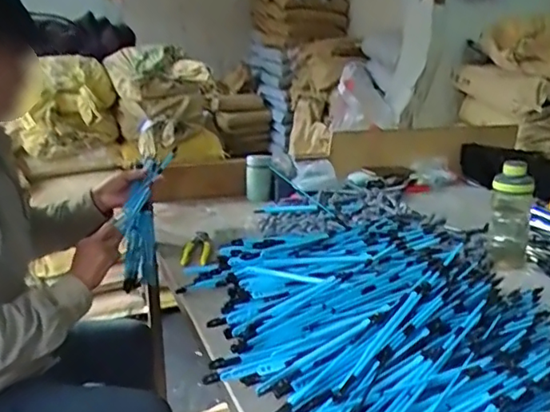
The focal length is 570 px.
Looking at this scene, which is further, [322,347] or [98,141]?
[98,141]

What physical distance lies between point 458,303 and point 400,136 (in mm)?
1063

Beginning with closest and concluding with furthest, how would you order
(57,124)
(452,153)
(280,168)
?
(280,168)
(452,153)
(57,124)

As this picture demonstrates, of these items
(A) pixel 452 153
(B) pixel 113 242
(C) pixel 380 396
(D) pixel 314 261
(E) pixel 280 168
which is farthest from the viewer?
(A) pixel 452 153

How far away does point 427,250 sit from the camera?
77.1 cm

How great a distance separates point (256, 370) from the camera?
59.4cm

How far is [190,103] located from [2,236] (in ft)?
4.995

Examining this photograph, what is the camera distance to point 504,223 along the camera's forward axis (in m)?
1.021

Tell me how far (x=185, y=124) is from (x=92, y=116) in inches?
15.91

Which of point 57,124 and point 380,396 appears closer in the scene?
point 380,396

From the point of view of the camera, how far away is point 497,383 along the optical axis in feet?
1.920

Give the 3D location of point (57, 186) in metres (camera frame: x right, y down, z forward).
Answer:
(-0.849, -0.077, 2.211)

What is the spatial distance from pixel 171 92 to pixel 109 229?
134.8 cm

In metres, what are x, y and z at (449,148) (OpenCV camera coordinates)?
(0.514, -0.168, 1.663)

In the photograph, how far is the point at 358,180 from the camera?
149.5cm

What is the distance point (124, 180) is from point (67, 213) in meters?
0.126

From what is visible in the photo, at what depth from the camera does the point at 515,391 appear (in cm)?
57.8

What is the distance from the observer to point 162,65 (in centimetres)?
215.6

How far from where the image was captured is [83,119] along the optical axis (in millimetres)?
2081

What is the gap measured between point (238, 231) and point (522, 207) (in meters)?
0.560

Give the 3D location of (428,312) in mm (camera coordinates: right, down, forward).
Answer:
(168, 117, 620)

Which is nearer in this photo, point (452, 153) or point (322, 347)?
point (322, 347)

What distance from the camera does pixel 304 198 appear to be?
53.77 inches
